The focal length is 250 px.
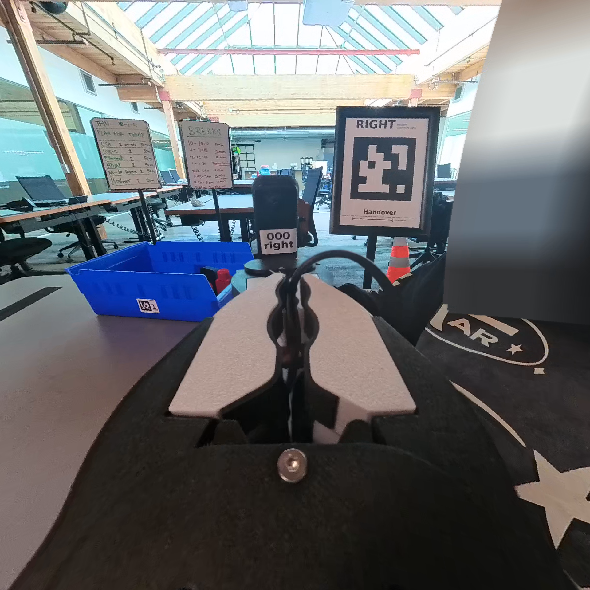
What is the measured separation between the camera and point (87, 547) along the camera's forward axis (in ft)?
0.131

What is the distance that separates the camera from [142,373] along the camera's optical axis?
1.153 feet

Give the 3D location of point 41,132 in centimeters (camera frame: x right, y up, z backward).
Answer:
(-448.5, 287.9, -438.7)

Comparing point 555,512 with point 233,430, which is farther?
point 555,512

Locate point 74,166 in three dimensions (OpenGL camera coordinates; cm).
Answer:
(-325.5, 190.6, -365.9)

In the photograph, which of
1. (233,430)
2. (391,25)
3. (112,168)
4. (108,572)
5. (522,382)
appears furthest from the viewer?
(391,25)

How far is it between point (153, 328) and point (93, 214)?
2.871 meters

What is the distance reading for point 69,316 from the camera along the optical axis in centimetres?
50.8

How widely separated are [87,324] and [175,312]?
0.586 feet

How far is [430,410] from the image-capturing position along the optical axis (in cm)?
6.3

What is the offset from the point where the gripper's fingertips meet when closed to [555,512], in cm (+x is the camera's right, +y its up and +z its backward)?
(15.5, -13.8, -0.3)

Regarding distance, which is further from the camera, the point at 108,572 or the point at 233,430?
the point at 233,430

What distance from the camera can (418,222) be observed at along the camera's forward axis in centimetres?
61.6

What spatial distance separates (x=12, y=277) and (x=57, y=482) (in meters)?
3.290

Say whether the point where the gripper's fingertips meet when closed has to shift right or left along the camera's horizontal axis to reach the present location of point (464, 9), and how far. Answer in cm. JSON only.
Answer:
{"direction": "right", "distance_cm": 276.6}

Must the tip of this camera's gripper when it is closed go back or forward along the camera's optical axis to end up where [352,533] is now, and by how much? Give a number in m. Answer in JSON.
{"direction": "back", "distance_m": 0.103}

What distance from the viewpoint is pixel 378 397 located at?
66mm

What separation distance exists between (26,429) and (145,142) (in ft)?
4.834

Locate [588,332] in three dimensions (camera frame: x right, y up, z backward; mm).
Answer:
(216, -28, -182)

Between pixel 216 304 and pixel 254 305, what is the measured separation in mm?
355

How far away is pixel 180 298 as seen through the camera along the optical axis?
441mm

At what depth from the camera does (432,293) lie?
331mm

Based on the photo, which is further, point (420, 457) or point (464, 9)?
point (464, 9)

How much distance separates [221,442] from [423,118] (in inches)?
30.71

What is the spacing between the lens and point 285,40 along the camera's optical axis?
4.991 m

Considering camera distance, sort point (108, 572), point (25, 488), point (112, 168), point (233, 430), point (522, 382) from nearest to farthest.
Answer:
point (108, 572), point (233, 430), point (522, 382), point (25, 488), point (112, 168)

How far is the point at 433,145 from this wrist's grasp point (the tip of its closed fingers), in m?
0.667
